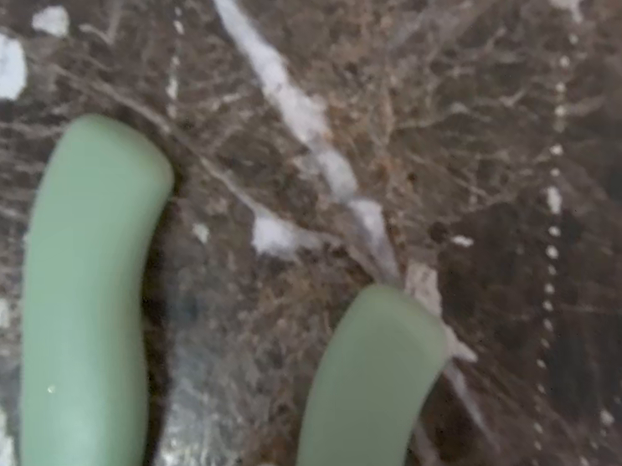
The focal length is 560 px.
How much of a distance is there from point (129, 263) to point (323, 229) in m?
0.03

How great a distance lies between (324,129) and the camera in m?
0.09

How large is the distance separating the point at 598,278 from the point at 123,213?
79 mm

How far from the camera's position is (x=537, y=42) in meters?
0.09

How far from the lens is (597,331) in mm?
94

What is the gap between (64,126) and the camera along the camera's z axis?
0.10 m

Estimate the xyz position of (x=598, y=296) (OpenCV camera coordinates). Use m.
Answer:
(0.050, 0.010, 0.093)

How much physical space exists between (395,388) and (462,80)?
0.158 feet

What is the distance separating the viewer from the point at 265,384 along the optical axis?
0.10 metres

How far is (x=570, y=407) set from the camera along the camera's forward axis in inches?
3.74

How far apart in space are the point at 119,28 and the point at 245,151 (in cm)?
2.8

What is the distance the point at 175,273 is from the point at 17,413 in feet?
0.12

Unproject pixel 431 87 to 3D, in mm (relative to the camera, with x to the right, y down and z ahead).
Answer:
(20, -23, 92)

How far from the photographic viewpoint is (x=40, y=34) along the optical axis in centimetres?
9.6

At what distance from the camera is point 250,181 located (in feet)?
0.31

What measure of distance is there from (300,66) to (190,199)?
28mm

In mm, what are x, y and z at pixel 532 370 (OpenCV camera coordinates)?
(39, 22, 95)

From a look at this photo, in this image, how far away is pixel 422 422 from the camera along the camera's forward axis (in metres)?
0.10
